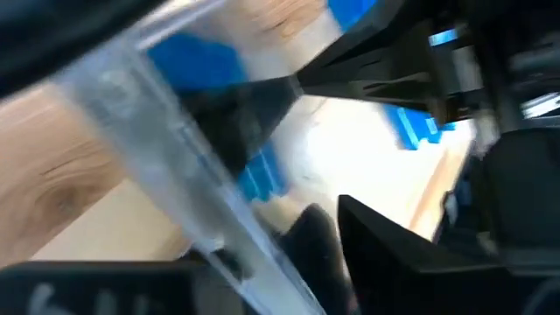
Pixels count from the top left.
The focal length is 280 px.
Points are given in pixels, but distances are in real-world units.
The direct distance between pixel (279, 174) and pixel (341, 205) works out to three inches.
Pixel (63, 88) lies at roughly four inches from the camera.
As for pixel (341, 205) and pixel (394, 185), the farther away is pixel (394, 185).
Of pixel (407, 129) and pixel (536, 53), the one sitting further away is pixel (407, 129).
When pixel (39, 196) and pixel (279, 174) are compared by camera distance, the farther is pixel (279, 174).
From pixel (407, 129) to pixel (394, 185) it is two inches.
